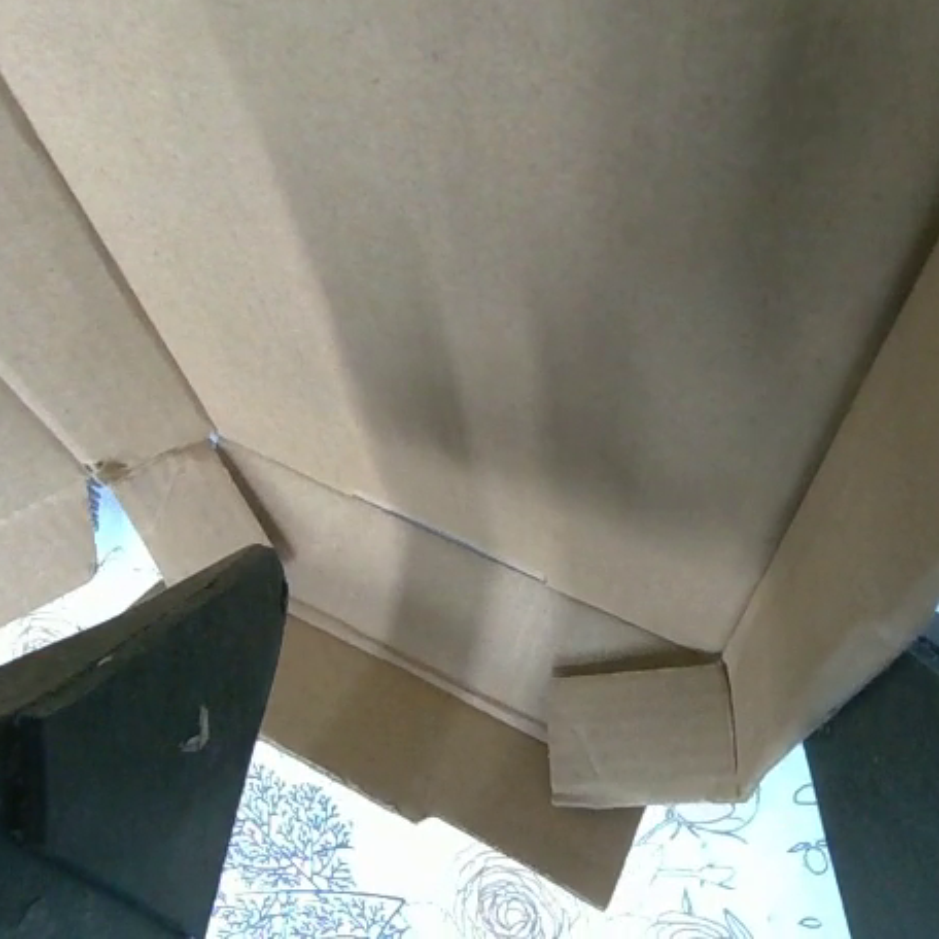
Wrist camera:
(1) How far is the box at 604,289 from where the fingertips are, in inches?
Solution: about 2.4 in
